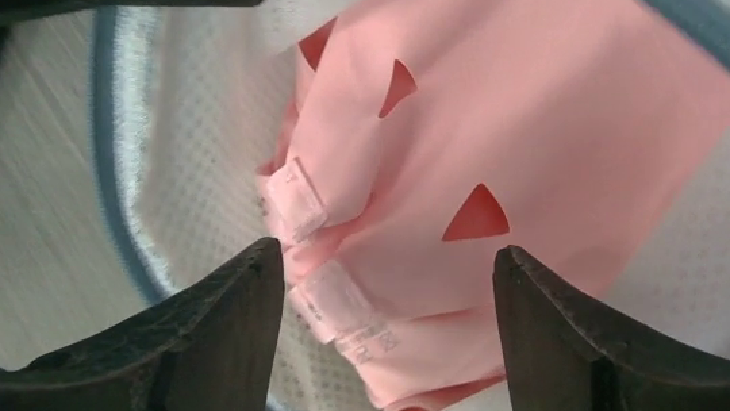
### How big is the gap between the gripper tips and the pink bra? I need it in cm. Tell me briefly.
Straight-line range from the fingertips to the pink bra: 5.0 centimeters.

